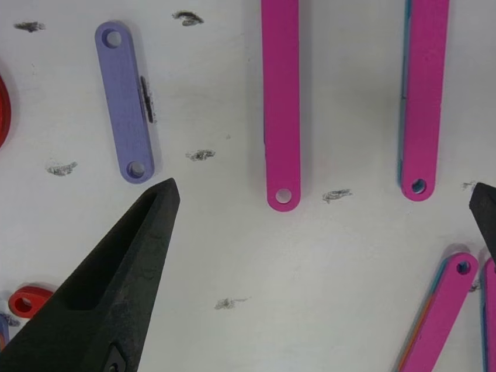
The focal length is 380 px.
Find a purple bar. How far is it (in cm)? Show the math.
Location: (125, 101)
Opposite edges: (107, 105), (143, 98)
Span in the image = √((143 − 107)² + (105 − 98)²) = 37 px
True span ≈ 2.0 cm
Distance = focal length × true span ÷ span in the image = 380 × 2.0 ÷ 37 = 20.5 cm
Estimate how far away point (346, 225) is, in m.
0.241
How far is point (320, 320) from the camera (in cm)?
25.4
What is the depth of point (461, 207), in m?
0.243
